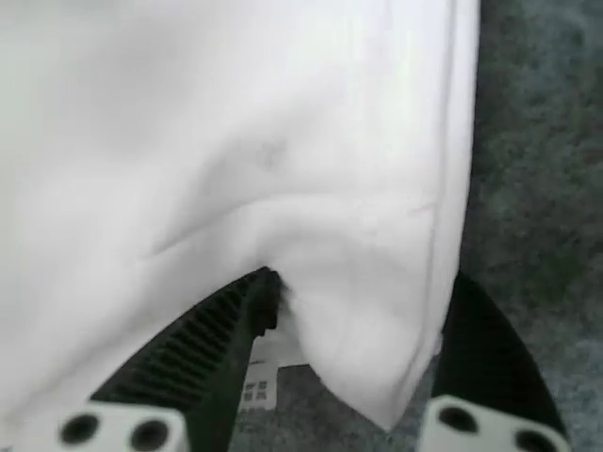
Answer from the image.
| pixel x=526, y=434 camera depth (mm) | 71 |
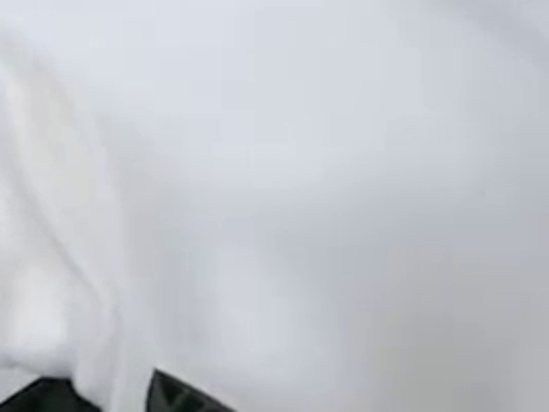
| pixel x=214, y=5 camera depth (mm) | 122 |
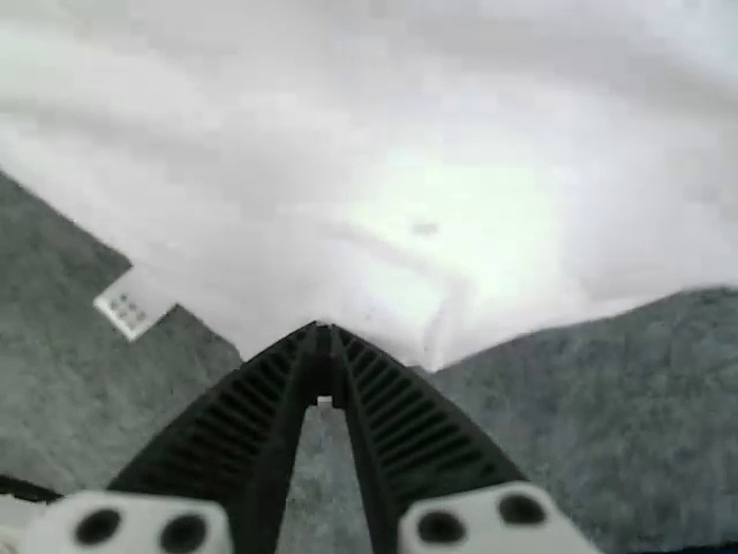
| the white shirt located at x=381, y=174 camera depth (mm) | 139 |
